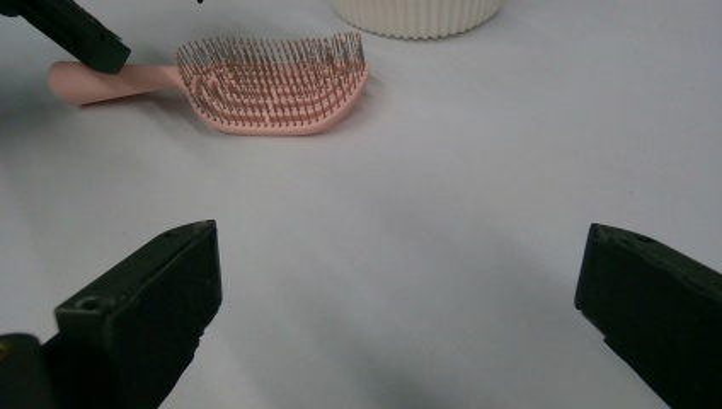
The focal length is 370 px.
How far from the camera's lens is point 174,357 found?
70 mm

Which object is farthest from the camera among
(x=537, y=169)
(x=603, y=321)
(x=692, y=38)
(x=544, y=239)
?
(x=692, y=38)

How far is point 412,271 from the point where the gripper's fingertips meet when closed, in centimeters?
5.5

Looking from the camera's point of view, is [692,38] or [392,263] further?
[692,38]

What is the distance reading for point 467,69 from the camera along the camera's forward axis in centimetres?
24.6

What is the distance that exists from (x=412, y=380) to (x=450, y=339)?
2.1 cm

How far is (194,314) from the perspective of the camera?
0.08 m

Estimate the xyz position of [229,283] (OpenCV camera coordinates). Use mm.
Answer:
(-60, 36, 168)

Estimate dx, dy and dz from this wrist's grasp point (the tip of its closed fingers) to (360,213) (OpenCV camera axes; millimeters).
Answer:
(-9, -2, 71)

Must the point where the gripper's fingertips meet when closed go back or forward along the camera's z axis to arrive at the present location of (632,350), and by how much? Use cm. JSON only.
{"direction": "back", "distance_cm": 3.7}

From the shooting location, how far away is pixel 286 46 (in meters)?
0.29

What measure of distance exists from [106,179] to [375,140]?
16.4cm

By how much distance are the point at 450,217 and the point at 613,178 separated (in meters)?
0.08

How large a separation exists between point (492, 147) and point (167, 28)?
0.31 m

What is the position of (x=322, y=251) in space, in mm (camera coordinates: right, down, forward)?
(-18, 22, 173)

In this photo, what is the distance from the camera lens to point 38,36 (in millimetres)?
364

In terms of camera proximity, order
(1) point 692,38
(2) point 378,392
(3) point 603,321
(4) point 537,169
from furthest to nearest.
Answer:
1. (1) point 692,38
2. (4) point 537,169
3. (2) point 378,392
4. (3) point 603,321

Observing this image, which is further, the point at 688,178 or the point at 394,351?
the point at 688,178

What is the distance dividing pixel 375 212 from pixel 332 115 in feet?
0.22

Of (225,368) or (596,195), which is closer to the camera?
(225,368)

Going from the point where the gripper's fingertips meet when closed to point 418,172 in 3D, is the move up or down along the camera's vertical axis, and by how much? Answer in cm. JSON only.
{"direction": "up", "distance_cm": 2.3}

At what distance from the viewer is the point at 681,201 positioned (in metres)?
0.17

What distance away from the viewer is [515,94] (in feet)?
0.74

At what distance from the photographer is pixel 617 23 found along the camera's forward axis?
260 mm

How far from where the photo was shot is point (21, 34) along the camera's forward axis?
0.37 m

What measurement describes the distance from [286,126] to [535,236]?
14.7 cm

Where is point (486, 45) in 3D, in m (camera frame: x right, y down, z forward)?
(0.089, -0.112, 0.261)
